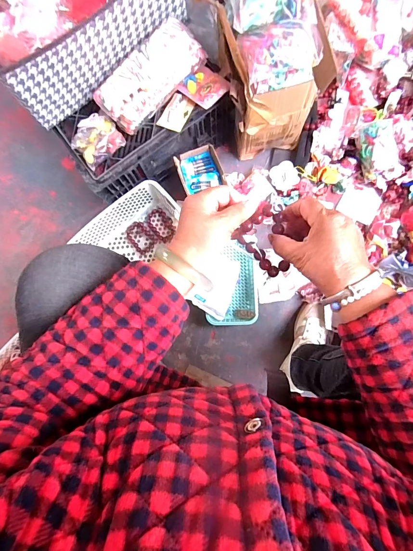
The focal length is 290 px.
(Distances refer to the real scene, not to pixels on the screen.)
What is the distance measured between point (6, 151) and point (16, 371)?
35.33 inches

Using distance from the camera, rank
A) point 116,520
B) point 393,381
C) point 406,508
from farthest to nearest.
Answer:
point 393,381, point 406,508, point 116,520

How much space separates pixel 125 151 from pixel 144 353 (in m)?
0.533

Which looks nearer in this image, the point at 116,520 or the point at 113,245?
the point at 116,520

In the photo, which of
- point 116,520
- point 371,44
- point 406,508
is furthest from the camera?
point 371,44

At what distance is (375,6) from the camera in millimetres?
728

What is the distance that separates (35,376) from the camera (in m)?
0.263

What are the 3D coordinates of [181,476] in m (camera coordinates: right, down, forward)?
(-0.015, 0.117, 0.171)

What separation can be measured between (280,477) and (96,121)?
2.254 feet

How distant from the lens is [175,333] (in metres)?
0.313

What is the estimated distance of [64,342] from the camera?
0.276 meters

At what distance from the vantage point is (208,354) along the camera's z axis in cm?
77.5

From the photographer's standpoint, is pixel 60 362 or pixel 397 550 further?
pixel 60 362

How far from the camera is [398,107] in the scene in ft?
2.571

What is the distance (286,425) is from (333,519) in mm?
77

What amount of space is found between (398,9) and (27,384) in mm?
1116

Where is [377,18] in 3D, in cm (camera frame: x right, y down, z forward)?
(42.4, -63.8, 72.8)

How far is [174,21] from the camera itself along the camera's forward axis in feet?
1.939

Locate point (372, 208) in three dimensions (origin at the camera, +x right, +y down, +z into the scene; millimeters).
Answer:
(453, -183, 798)

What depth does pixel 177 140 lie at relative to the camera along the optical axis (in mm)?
697

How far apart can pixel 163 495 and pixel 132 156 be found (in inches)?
25.22

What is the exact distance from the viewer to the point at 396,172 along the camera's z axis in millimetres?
741

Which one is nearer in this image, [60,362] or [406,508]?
[406,508]
